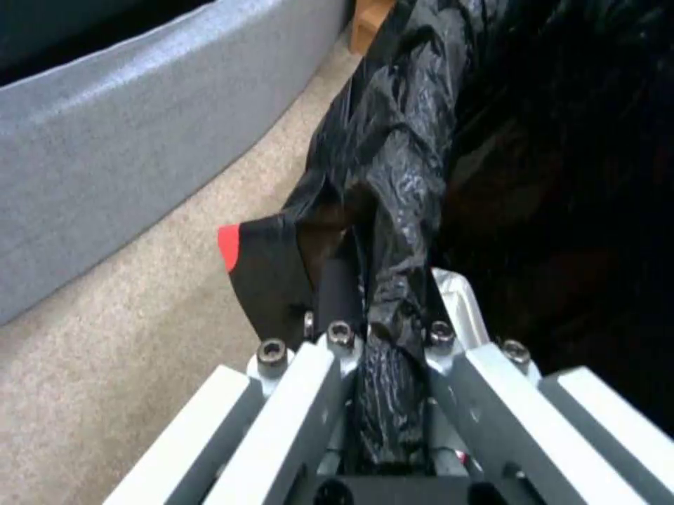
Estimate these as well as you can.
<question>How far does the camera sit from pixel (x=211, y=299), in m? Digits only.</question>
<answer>0.453</answer>
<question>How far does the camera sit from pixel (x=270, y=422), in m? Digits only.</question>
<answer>0.070</answer>
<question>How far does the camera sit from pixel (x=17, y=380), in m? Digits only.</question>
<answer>0.369</answer>
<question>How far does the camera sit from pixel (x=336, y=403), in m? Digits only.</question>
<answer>0.088</answer>
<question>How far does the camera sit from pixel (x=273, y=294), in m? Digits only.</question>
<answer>0.168</answer>
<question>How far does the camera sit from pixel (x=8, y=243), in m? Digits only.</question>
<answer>0.354</answer>
